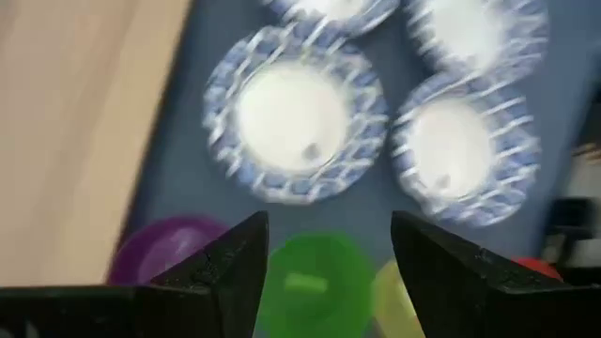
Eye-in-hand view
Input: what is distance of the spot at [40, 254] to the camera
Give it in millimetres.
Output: 231mm
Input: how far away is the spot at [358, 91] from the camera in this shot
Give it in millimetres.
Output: 353mm
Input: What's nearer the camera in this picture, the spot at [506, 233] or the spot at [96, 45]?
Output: the spot at [96, 45]
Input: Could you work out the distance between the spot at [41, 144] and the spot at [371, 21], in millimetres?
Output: 354mm
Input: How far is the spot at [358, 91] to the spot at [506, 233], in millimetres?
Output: 260mm
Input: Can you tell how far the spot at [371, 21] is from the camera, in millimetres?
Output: 364mm
